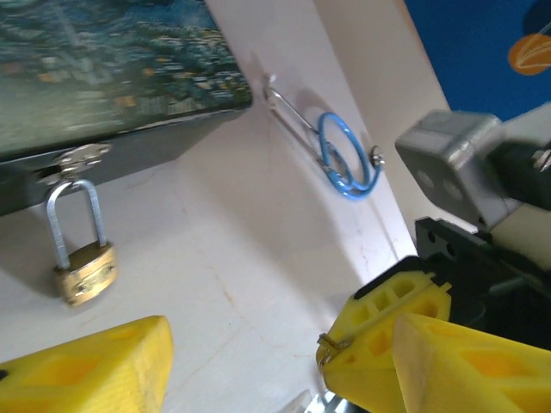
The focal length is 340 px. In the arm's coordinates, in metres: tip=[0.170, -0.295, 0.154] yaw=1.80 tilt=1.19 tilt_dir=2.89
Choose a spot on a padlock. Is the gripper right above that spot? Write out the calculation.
Padlock: at (84, 272)
Going straight down, the gripper lands at: (79, 363)
Gap right in the picture: about -0.017 m
Gap up in the picture: about 0.040 m
Picture right, in the arm's axes = (cos(yaw), sin(yaw)) = (cos(1.80), sin(1.80)) = (-0.227, 0.974)
Picture up, in the arm's axes = (-sin(yaw), cos(yaw)) = (-0.974, -0.227)
Move = gap right * picture right + gap up * picture up = -0.017 * (-0.227, 0.974) + 0.040 * (-0.974, -0.227) = (-0.035, -0.026) m
Target = tip + move = (0.170, -0.295) + (-0.035, -0.026) = (0.135, -0.321) m
Length of the move = sqrt((-0.035)^2 + (-0.026)^2) = 0.044 m
Lined up (within 0.02 m)? 0.044 >= 0.02, so no
